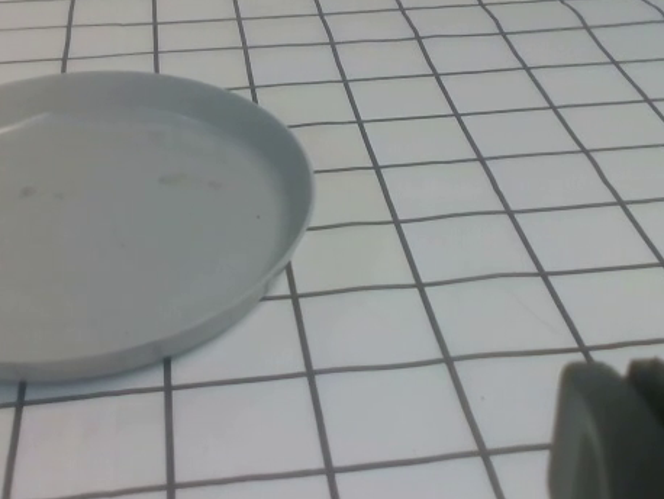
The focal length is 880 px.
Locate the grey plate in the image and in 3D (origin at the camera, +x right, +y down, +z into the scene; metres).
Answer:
(80, 219), at (-0.106, -0.013, 0.369)

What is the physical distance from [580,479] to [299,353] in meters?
0.210

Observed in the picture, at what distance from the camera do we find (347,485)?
27.2 cm

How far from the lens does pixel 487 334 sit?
1.069ft

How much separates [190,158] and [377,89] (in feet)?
0.376

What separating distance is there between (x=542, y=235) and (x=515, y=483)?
0.128m

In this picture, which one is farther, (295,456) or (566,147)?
(566,147)

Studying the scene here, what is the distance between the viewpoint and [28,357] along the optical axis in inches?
12.10

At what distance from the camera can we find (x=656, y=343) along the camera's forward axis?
32.6cm

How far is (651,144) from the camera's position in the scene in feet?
1.402

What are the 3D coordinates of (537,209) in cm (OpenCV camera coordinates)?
(8.8, -1.7, 38.5)

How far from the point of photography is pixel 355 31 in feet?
1.687

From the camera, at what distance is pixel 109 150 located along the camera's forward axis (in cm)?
40.9

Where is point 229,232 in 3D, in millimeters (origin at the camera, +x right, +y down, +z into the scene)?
(-42, -7, 363)

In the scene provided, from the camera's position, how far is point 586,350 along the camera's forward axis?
1.054 ft

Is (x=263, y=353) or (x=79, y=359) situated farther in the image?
(x=263, y=353)

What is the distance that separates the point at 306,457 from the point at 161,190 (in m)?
0.156

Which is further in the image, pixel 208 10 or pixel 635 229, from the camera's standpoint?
pixel 208 10
